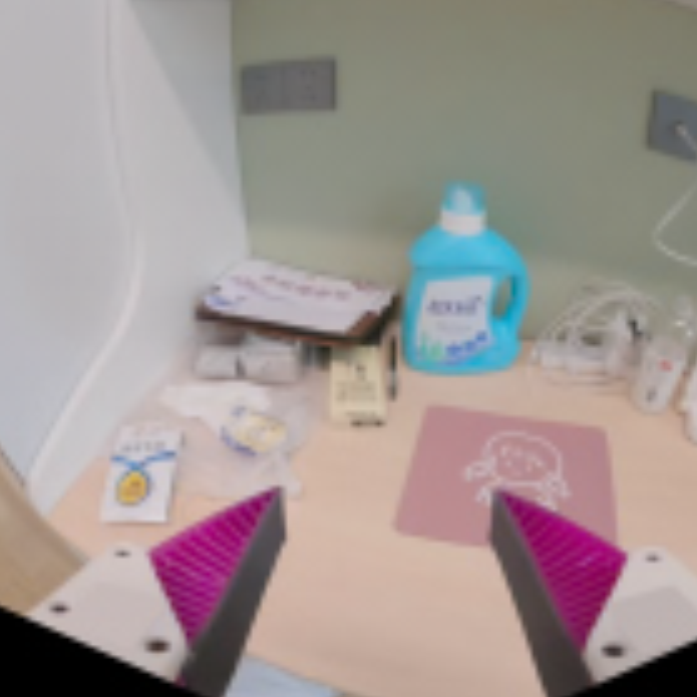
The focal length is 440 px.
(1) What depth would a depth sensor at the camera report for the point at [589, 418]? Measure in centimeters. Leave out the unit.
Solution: 55.8
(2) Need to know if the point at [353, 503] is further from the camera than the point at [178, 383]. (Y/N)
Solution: N
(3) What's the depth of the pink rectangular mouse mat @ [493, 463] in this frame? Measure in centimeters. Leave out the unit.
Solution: 51.3
